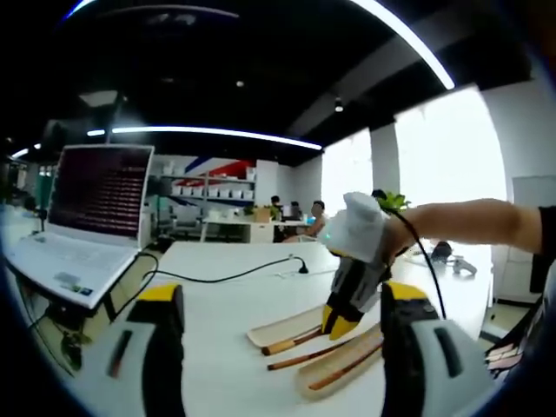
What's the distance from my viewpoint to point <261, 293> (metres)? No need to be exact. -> 0.4 metres
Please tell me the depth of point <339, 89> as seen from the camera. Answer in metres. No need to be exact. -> 2.2 metres
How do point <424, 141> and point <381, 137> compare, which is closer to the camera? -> point <424, 141>
